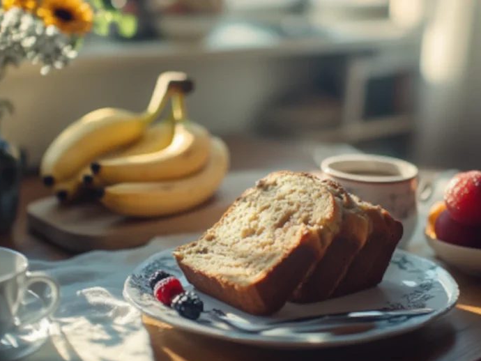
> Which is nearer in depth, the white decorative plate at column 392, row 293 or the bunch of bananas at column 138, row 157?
The white decorative plate, by the look of it.
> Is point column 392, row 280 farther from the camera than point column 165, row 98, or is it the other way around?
Point column 165, row 98 is deeper.
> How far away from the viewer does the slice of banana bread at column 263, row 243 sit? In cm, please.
Looks like 84.4 cm.
